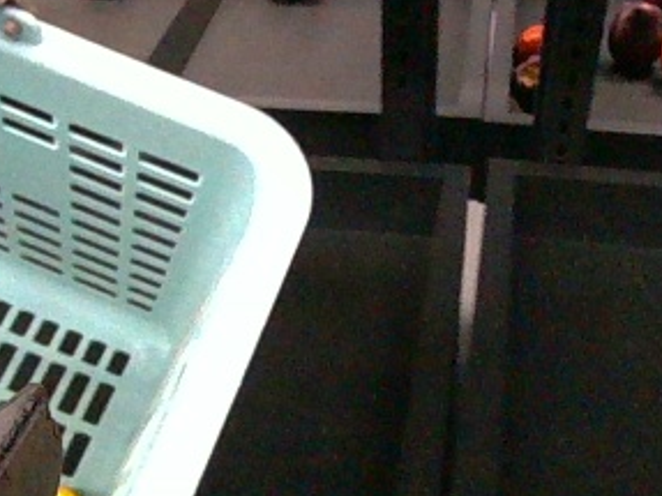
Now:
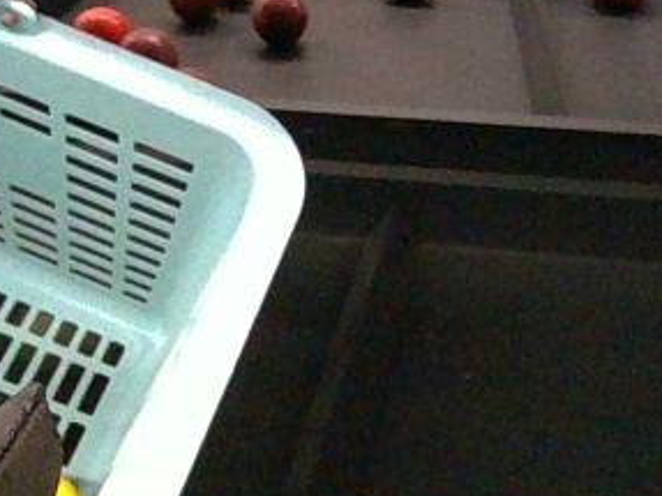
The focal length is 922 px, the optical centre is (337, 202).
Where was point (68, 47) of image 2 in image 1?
[71, 56]
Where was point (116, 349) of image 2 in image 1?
[121, 358]
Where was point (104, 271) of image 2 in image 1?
[109, 279]
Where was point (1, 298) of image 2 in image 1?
[4, 307]
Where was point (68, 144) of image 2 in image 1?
[71, 153]
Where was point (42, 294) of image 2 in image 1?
[45, 302]
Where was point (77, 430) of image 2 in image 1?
[82, 440]
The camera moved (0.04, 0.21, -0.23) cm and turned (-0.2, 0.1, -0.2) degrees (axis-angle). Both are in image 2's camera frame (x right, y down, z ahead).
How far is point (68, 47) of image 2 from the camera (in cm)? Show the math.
In image 1: (71, 56)
Lens distortion: small
Corrected for the turn = (71, 56) rotated by (0.2, -0.1, 0.2) degrees = (70, 52)
Shift in y = 52 - 47 = 5 px, too small to triangulate
Depth by eye ≈ 35.4 cm
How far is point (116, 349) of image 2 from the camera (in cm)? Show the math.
In image 1: (121, 358)
Lens distortion: small
Corrected for the turn = (121, 358) rotated by (0.2, -0.1, 0.2) degrees = (119, 354)
Shift in y = 354 - 349 = 5 px, too small to triangulate
Depth by eye ≈ 47.1 cm
